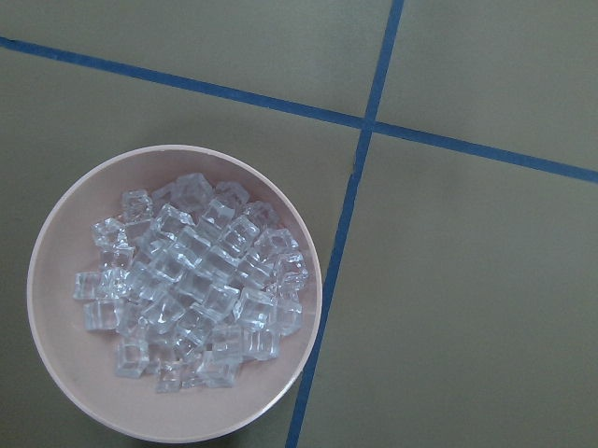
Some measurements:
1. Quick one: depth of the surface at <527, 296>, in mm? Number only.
380
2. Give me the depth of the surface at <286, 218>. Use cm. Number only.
32.1
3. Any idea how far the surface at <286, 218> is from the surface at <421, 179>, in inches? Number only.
5.4
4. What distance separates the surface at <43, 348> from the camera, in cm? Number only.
29.7
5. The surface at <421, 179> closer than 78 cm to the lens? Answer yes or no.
yes
